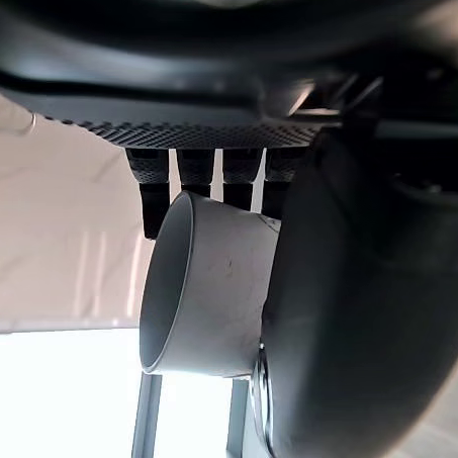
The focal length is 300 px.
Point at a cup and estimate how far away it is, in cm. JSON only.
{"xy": [207, 285], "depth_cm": 10.4}
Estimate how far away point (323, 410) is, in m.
0.06
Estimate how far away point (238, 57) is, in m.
0.05
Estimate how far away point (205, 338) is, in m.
0.10
